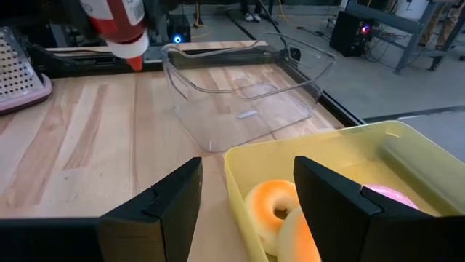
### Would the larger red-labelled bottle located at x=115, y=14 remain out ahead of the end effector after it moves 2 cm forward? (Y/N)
Y.

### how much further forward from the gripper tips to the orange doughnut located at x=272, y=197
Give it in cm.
11.5

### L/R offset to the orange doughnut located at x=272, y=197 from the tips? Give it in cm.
right by 3.2

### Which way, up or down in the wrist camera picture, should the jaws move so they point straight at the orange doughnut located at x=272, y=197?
down

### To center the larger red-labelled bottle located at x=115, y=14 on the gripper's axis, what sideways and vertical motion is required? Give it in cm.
left by 7.7, up by 7.0

